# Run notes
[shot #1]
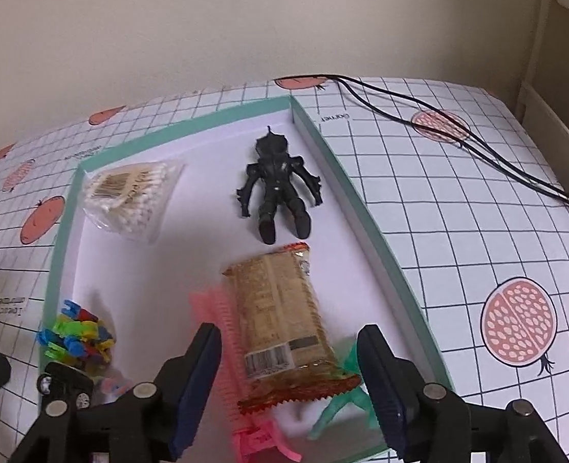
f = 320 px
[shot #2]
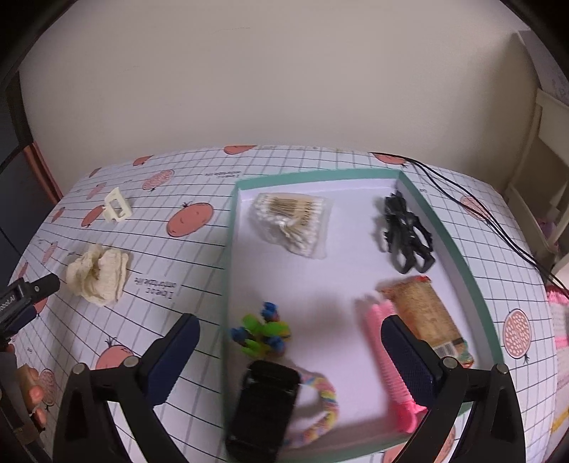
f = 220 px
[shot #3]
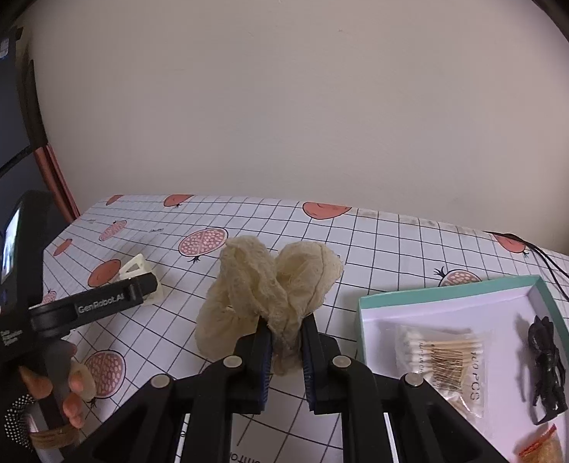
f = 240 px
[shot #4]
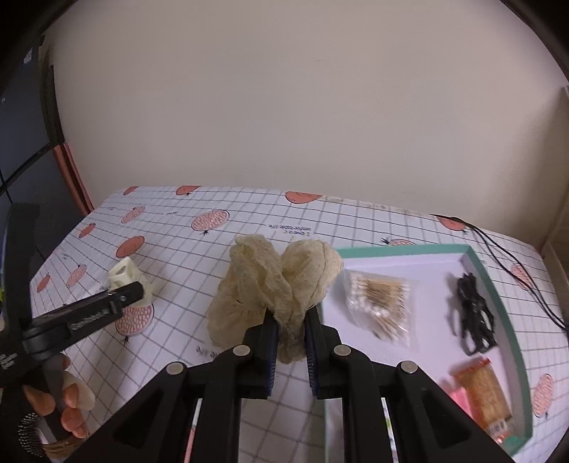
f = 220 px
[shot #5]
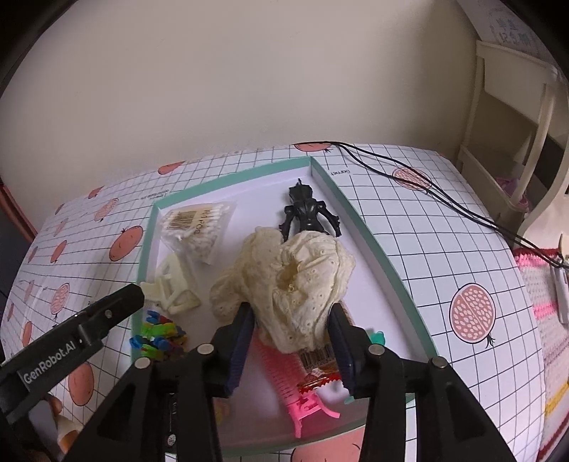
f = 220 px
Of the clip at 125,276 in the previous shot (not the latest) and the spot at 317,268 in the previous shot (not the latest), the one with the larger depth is the clip at 125,276 in the previous shot (not the latest).
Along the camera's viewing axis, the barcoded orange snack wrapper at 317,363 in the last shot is 11.5 cm out.
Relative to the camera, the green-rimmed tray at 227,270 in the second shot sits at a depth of 19.8 cm.
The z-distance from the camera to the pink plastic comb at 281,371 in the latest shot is 12.7 cm.
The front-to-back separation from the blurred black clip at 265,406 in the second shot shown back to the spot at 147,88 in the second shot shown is 24.0 cm.
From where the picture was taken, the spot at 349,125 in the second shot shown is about 35.6 cm away.
